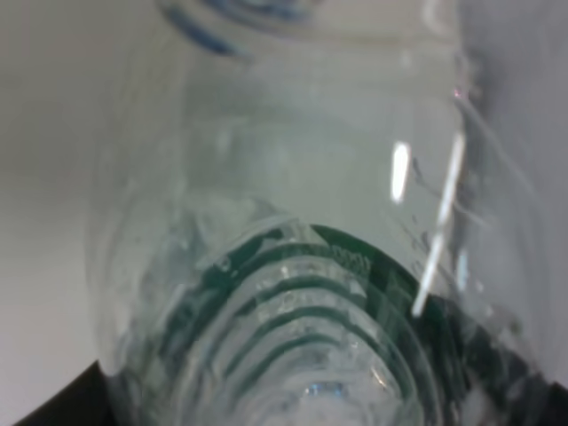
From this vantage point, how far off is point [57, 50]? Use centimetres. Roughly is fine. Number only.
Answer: 22
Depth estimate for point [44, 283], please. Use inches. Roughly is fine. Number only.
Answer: 8
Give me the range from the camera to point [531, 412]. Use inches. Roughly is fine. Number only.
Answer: 4
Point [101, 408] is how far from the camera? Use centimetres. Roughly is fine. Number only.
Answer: 10
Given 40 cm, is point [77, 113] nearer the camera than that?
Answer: yes
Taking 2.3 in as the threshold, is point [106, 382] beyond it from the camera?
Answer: yes
